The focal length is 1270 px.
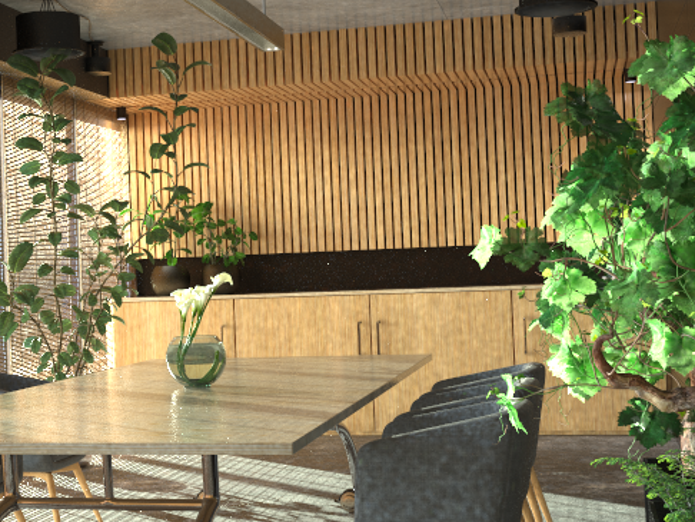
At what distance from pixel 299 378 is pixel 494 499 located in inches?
75.1

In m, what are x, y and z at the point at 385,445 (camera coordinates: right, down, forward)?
(0.13, 0.67, 4.69)

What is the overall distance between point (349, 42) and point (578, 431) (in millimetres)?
3801

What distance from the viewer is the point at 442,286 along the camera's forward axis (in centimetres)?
1178

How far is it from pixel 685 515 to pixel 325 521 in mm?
4816

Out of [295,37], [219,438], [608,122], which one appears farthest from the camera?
[295,37]

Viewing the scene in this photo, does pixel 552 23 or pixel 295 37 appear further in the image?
pixel 295 37

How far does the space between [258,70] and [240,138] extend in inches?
51.5

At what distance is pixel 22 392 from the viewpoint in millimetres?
6054

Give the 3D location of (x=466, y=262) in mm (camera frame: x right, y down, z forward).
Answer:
(1092, 11, 11880)

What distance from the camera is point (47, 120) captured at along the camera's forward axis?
9.51 metres

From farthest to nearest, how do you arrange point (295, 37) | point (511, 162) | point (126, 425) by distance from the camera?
point (511, 162), point (295, 37), point (126, 425)

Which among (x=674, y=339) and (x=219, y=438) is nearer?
(x=674, y=339)

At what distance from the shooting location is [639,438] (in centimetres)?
341

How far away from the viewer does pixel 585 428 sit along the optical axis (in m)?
10.9

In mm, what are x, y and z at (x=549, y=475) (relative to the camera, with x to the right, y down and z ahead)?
(1376, 1470, 8908)

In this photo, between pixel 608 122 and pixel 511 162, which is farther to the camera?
pixel 511 162

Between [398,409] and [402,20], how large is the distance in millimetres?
3347

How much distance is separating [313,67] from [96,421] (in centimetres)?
645

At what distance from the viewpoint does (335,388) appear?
581 centimetres

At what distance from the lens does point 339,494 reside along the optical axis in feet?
27.4

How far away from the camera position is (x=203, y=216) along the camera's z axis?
11.7 meters

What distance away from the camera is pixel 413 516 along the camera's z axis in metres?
4.71
